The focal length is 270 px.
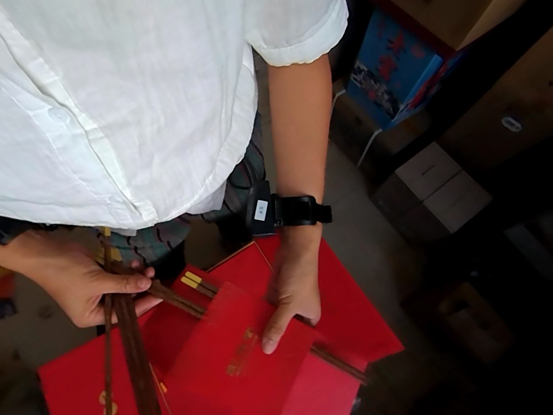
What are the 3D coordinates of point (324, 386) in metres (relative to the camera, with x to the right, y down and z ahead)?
(0.055, 0.203, 0.310)

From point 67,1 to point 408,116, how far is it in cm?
127.0

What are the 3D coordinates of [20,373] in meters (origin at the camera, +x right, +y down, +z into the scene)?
(-1.145, 0.743, 1.220)

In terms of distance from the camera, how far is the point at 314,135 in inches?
13.27

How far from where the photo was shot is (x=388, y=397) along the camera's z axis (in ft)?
3.895

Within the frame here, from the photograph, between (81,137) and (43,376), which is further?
(43,376)

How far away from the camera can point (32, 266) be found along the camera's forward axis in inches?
11.74

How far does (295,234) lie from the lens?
1.093 feet

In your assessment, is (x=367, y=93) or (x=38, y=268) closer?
(x=38, y=268)

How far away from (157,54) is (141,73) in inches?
0.75

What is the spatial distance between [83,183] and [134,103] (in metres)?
0.078

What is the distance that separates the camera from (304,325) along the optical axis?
1.081ft

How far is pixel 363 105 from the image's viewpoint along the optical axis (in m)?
1.213

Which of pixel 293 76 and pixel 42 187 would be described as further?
pixel 293 76

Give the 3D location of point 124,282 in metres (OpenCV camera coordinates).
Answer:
(-0.182, 0.089, 0.326)

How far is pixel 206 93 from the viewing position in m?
0.211

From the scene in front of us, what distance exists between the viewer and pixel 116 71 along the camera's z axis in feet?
0.589

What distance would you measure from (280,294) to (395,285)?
120.7cm

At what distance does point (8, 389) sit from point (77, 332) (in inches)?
12.04

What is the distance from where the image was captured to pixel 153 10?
15.5 cm

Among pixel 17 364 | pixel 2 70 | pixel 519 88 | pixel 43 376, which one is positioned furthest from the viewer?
pixel 17 364

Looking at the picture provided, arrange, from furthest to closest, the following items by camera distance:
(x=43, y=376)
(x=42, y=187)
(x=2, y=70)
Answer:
(x=43, y=376) → (x=42, y=187) → (x=2, y=70)
